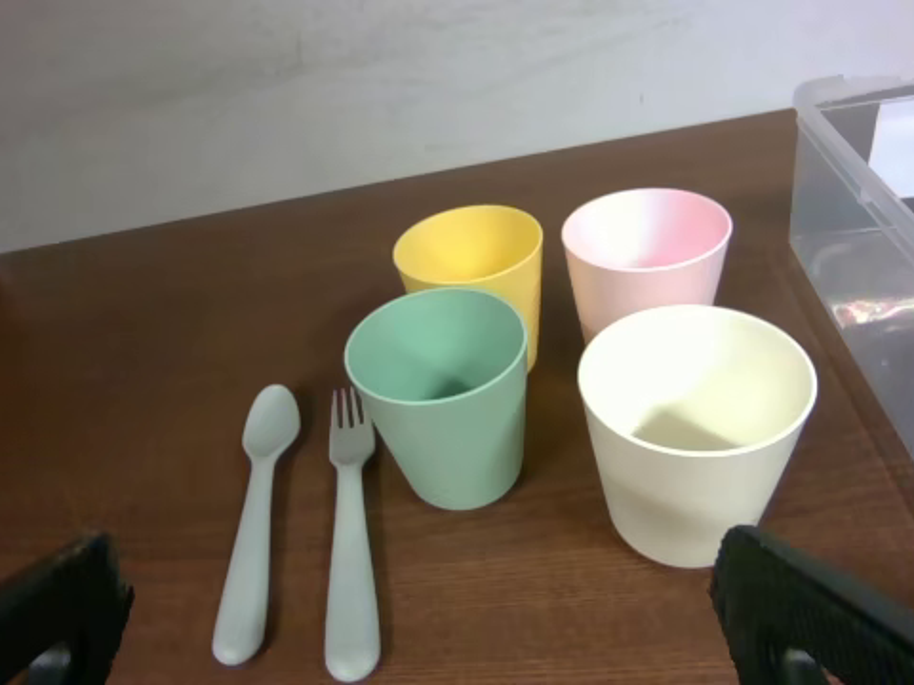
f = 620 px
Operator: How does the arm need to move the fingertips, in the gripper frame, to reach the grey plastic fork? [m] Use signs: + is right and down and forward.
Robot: -0.029, 0.142, 0.096
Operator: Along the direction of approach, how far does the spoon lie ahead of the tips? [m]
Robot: 0.230
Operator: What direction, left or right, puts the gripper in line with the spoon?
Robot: left
